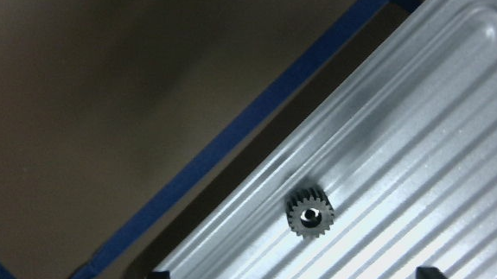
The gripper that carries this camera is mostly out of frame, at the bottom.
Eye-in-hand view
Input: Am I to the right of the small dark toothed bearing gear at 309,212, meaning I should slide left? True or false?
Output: False.
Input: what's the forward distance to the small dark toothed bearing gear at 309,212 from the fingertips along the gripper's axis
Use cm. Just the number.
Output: 3.3
